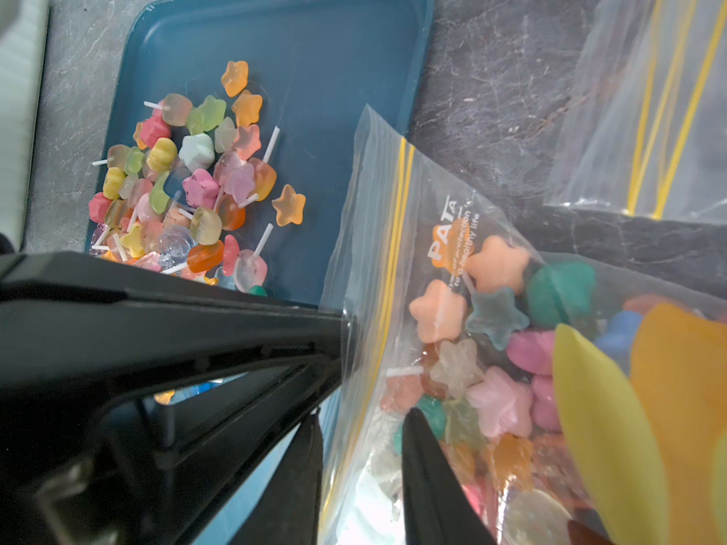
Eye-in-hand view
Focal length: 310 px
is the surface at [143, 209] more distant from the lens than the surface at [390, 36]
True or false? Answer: true
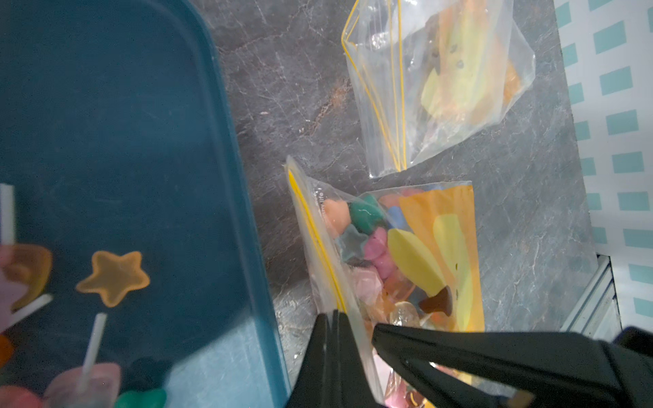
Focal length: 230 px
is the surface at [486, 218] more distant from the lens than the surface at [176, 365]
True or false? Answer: true
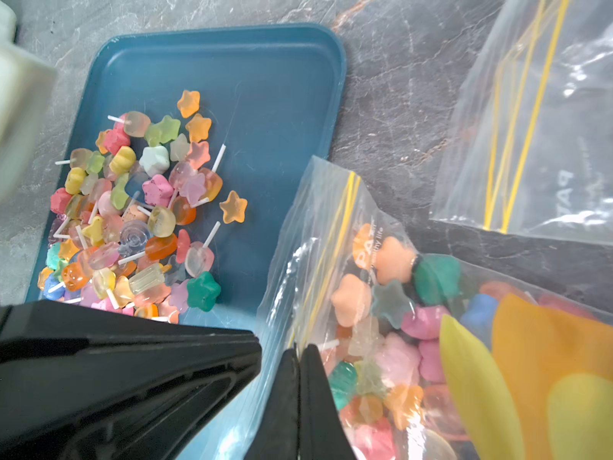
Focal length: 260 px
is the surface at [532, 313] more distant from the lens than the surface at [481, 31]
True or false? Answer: false
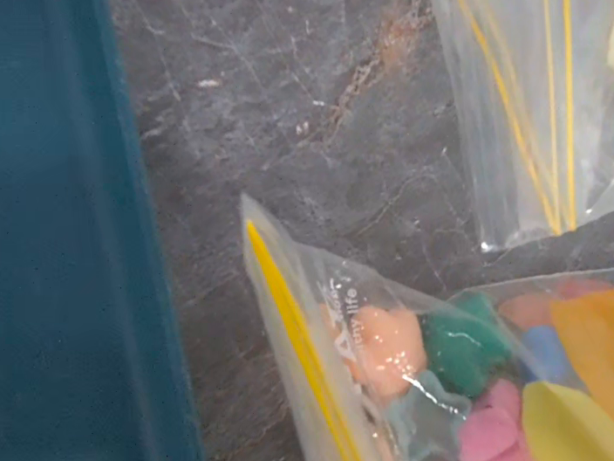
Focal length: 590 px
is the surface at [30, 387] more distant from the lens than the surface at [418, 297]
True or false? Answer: false
